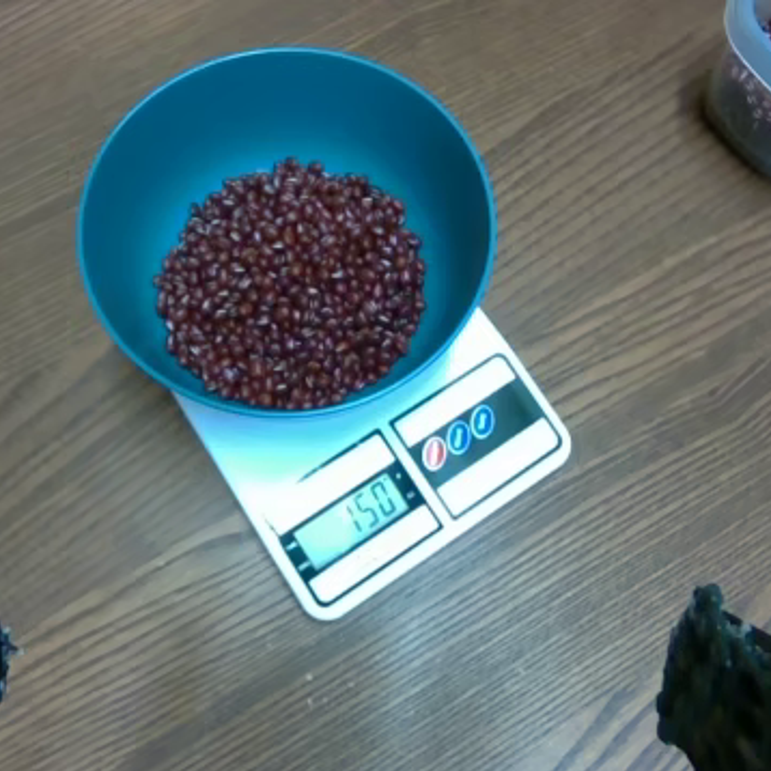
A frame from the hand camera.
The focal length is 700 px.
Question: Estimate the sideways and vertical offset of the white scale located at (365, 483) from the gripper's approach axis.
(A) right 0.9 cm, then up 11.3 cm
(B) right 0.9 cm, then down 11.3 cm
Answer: B

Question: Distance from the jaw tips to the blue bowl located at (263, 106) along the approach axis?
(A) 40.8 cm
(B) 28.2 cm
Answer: B

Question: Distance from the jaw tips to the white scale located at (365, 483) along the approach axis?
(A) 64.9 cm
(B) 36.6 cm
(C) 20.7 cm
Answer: C

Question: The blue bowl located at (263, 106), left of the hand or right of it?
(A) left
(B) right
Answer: A

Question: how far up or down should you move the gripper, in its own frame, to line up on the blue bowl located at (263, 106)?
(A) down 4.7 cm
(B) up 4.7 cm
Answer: B

